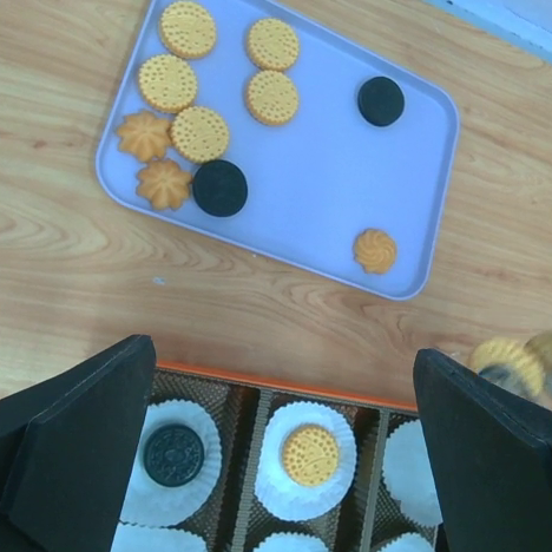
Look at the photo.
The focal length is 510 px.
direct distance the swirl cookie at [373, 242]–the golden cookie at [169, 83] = 22.0 cm.
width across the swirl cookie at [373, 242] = 4.2 cm.
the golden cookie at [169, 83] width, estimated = 4.6 cm.
